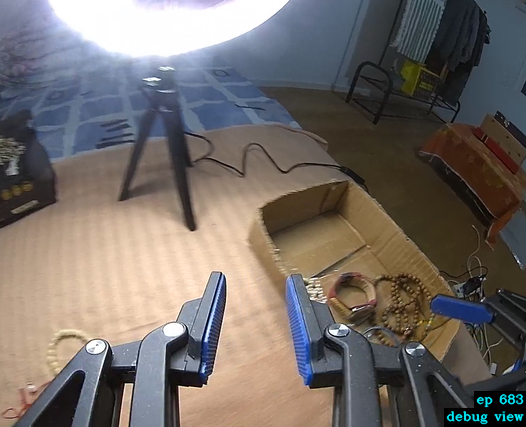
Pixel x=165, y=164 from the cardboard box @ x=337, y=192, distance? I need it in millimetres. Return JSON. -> {"value_mm": 274}
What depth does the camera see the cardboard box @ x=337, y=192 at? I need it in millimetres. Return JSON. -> {"value_mm": 359}
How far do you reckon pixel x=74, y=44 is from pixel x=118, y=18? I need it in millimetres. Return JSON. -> {"value_mm": 784}
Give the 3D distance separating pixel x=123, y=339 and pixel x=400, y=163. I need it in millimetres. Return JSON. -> {"value_mm": 1467}
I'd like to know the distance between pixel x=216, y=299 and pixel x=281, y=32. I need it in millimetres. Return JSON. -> {"value_mm": 1766}
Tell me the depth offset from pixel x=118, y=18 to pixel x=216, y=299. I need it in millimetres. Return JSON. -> {"value_mm": -62}
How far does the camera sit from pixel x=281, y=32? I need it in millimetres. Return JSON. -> {"value_mm": 1380}
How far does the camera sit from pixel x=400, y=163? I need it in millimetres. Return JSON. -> {"value_mm": 1287}
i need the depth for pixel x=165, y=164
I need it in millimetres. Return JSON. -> {"value_mm": 402}
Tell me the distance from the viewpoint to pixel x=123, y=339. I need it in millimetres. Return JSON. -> {"value_mm": 212}
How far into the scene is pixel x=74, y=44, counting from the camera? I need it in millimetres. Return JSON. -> {"value_mm": 574}
